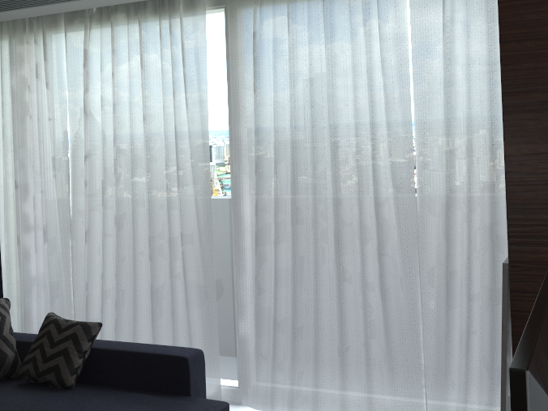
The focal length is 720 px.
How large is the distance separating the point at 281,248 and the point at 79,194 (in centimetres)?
155

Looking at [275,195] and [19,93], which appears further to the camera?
[19,93]

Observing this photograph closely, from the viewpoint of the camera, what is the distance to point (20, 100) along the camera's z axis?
504cm

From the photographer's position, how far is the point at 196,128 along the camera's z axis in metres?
4.49

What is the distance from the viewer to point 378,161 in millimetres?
3930

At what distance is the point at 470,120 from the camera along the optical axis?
3721 millimetres

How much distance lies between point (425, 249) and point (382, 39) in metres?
1.17

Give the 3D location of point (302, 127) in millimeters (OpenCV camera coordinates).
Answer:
(167, -452, 4132)

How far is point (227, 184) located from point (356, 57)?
118 centimetres

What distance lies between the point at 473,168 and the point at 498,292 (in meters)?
0.65

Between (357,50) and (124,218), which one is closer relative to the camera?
(357,50)

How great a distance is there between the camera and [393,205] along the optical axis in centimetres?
394

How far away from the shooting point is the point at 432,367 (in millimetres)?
3937

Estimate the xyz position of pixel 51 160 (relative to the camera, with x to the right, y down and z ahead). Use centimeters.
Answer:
(-155, -31, 500)

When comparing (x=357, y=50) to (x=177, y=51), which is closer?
(x=357, y=50)

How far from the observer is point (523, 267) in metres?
2.07

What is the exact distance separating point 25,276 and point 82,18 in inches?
72.8

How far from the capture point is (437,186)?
3.87 m

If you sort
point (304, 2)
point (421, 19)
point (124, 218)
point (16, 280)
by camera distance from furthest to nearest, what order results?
point (16, 280), point (124, 218), point (304, 2), point (421, 19)

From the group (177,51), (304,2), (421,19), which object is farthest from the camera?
(177,51)

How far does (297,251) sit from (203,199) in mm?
733

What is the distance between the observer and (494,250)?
370 cm

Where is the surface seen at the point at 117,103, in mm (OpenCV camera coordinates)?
(-1025, -671, 4670)
